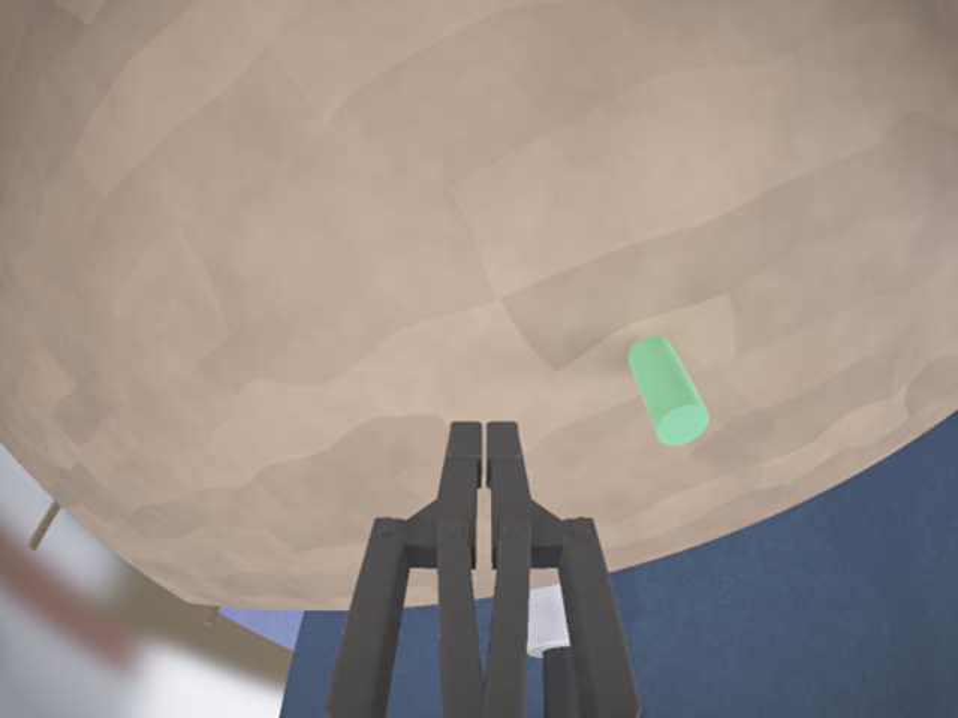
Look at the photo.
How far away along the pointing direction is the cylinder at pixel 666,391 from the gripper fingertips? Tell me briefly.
3.1 centimeters along the approach axis.
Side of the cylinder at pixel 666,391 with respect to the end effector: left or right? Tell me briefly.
The cylinder at pixel 666,391? right.
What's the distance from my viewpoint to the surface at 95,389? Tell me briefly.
Close to 22.3 centimeters.
